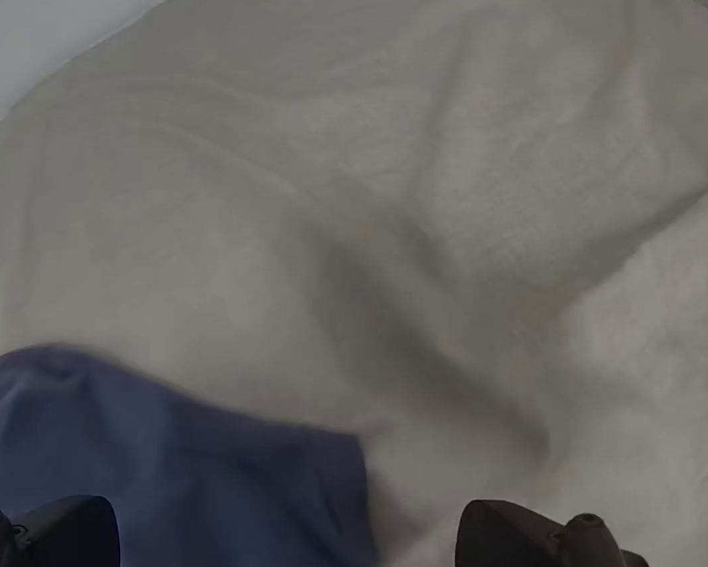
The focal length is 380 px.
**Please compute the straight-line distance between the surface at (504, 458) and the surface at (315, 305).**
8.7 cm.

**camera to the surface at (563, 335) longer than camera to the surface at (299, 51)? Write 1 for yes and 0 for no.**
0

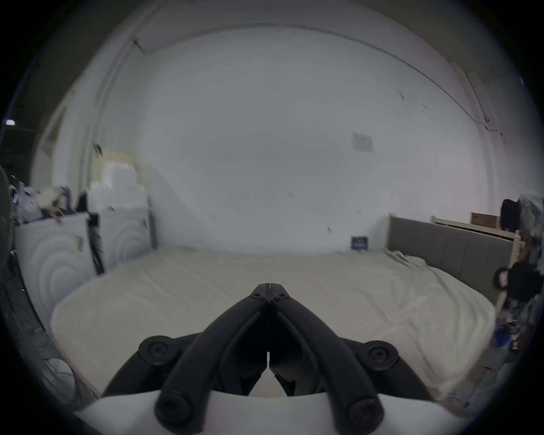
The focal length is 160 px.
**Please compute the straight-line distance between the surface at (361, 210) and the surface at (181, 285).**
143.6 cm.

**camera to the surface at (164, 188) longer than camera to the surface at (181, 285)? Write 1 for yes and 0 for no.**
1

